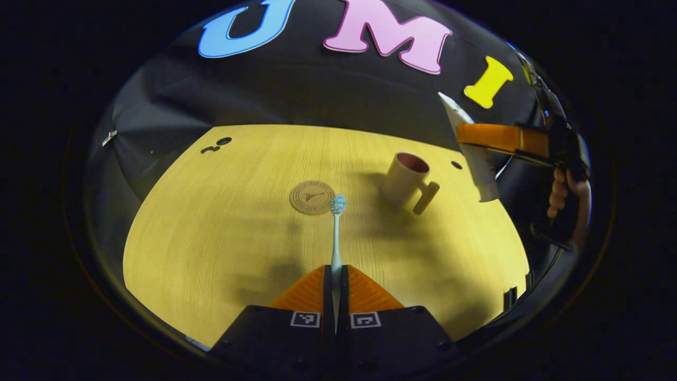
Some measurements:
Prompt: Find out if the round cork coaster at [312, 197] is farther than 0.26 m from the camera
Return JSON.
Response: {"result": true}

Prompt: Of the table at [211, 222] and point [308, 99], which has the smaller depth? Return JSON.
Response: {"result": "table at [211, 222]"}

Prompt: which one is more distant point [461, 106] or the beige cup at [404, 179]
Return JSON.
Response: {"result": "point [461, 106]"}

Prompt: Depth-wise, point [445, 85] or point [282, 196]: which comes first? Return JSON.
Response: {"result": "point [282, 196]"}

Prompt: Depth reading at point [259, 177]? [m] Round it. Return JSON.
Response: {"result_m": 0.35}

